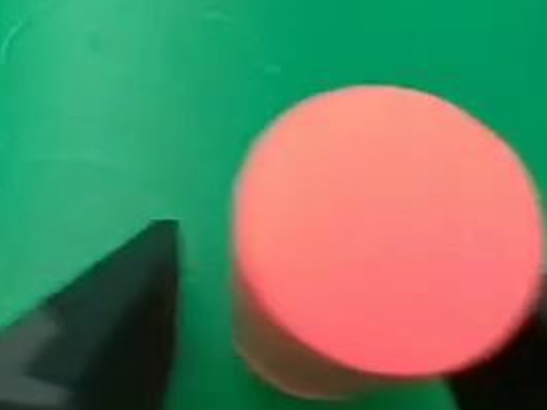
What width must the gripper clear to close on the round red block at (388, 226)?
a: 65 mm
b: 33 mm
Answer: b
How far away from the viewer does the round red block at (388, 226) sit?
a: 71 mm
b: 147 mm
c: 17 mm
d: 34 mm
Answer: a
